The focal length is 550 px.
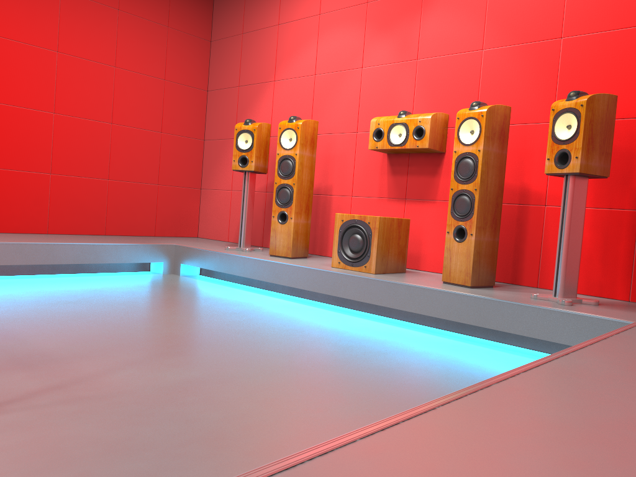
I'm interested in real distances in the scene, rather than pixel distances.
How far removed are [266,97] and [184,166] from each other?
44.9 inches

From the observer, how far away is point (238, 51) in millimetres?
5299

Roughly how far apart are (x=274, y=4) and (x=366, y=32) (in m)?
1.17

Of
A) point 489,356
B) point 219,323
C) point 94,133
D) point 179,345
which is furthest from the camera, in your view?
point 94,133

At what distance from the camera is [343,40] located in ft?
14.5

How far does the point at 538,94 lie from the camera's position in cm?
336

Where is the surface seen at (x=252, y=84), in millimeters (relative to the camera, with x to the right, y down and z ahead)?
(-614, -1440, 5159)

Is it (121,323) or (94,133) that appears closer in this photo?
(121,323)

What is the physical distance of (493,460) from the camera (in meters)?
0.84

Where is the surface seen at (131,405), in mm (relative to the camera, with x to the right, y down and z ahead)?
(-546, 490, 1611)

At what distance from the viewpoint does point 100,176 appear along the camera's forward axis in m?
4.87

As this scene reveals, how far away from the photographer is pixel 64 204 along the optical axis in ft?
15.3

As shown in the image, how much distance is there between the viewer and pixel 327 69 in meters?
4.52

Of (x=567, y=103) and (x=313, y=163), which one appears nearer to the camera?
(x=567, y=103)

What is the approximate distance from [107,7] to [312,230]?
2.64 meters

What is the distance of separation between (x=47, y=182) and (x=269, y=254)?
1970 millimetres

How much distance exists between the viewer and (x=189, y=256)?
444 cm

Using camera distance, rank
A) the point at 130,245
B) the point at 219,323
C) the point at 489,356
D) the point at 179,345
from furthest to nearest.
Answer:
the point at 130,245 > the point at 219,323 > the point at 489,356 > the point at 179,345

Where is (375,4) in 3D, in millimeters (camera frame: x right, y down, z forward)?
(439, -1786, 4206)

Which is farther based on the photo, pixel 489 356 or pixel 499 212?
pixel 499 212

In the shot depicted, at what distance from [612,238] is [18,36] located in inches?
175

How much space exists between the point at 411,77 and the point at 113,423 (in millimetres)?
3240

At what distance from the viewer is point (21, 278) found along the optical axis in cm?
375
